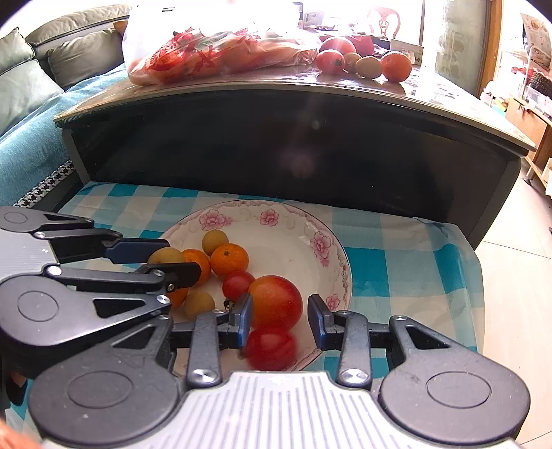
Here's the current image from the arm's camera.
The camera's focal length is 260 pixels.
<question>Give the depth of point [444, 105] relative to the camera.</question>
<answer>around 16.9 centimetres</answer>
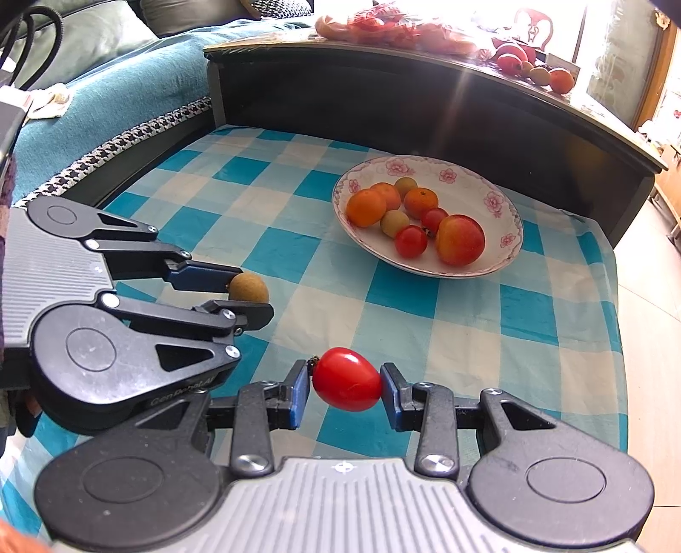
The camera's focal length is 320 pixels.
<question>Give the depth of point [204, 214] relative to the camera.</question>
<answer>around 29.7 centimetres</answer>
